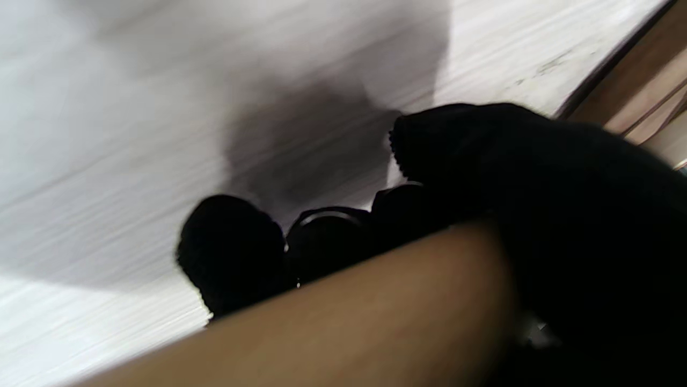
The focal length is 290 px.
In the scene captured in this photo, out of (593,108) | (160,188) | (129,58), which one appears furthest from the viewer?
(593,108)

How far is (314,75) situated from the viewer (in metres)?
0.065

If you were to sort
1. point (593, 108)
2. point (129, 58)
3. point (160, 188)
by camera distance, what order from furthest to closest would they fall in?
1. point (593, 108)
2. point (160, 188)
3. point (129, 58)

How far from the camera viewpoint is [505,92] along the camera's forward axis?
0.103 metres

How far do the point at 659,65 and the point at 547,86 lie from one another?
36 mm

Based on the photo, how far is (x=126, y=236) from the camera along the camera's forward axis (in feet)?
0.251

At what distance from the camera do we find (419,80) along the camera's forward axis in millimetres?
81

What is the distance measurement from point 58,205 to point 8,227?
0.035ft

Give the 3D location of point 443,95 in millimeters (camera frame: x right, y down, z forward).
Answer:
(29, -30, 90)

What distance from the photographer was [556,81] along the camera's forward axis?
0.112 m

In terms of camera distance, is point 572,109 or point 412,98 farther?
point 572,109

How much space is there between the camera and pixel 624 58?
0.109 m

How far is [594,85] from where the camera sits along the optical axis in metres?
0.123

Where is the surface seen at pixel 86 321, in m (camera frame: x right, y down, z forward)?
(-0.089, 0.044, 0.098)

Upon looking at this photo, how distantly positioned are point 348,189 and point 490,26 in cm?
6.4

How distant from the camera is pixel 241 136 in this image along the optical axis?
69 millimetres

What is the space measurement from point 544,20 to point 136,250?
0.133 m

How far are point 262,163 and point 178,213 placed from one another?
2.7cm

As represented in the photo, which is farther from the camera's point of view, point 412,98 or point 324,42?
point 412,98

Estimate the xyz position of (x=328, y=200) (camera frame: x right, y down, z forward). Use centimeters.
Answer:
(-0.8, 0.3, 10.7)

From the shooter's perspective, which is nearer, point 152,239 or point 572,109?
point 152,239

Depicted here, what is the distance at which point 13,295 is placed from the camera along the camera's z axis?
0.245ft
